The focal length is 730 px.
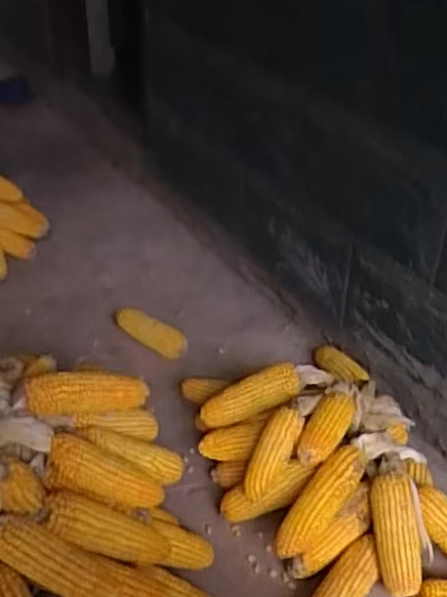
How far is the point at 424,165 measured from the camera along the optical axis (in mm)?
1150

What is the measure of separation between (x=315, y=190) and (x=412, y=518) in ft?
2.095

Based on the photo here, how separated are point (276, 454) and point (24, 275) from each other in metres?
0.899

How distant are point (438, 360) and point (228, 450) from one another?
36.7 cm

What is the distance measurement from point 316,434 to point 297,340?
469 mm

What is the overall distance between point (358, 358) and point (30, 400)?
2.307 feet

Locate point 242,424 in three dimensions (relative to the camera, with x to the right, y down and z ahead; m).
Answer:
(0.031, 0.206, 1.174)

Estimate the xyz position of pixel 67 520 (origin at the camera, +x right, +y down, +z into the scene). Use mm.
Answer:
(-175, 248, 796)

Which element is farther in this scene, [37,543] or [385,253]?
[385,253]

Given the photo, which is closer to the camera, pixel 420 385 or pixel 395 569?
pixel 395 569

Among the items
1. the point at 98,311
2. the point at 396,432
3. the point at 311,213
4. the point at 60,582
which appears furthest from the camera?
the point at 98,311

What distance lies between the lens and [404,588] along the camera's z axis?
0.964m

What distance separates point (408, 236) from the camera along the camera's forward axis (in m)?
1.207

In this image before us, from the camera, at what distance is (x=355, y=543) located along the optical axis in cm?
103.0

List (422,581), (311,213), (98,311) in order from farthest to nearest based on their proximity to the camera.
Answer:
(98,311) → (311,213) → (422,581)

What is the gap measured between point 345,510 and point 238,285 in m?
0.800

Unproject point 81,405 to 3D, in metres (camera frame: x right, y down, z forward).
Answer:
(-0.185, 0.140, 0.940)

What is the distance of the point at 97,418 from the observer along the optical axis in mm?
963

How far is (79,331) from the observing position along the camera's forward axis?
1578 mm

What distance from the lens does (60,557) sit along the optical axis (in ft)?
2.491

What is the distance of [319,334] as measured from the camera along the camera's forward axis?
1.468m

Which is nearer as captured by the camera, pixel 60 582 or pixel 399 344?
pixel 60 582

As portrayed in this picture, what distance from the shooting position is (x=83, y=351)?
1526 millimetres
